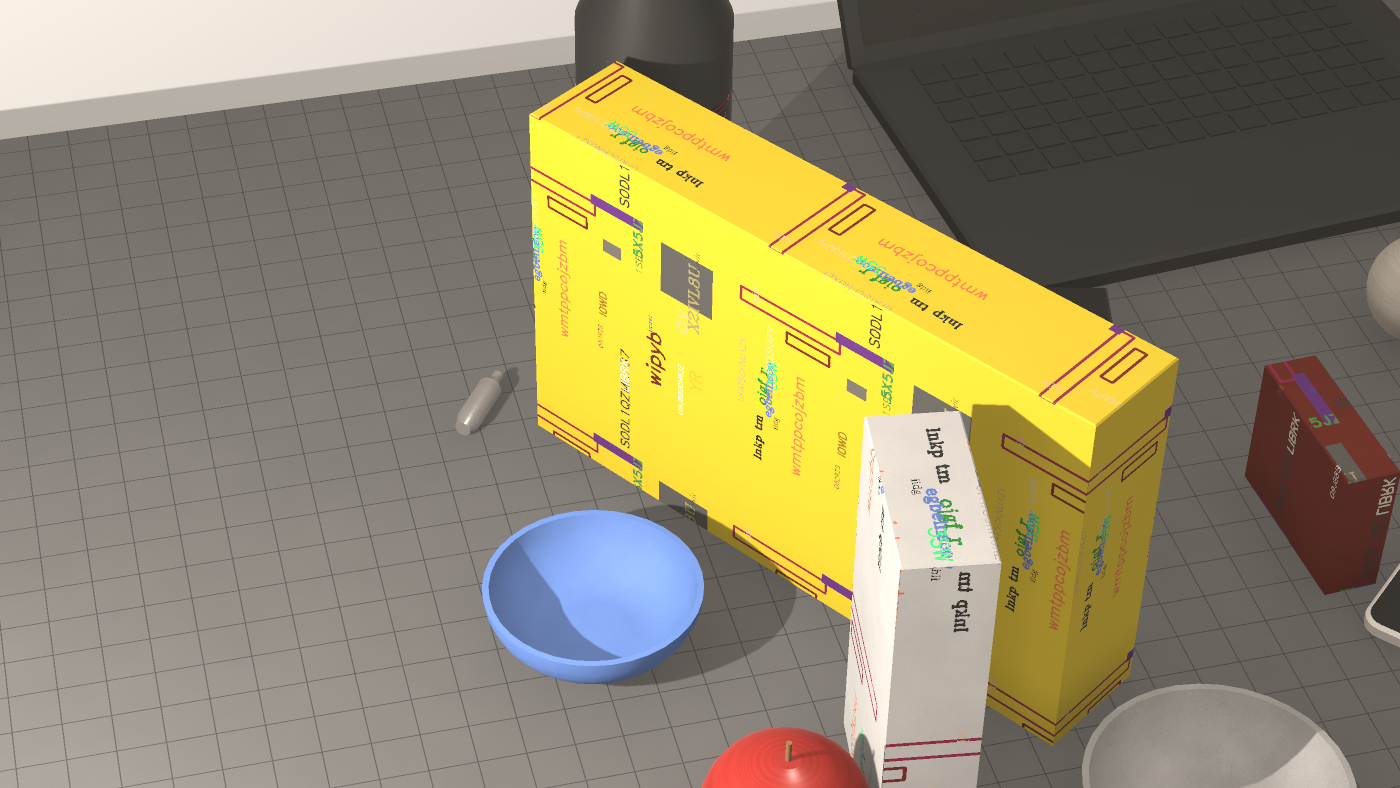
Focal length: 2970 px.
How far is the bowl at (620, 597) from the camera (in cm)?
134.3
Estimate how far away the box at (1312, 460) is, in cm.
139.4
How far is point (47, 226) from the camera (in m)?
1.588
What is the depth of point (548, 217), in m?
1.378
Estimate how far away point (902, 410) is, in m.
1.270
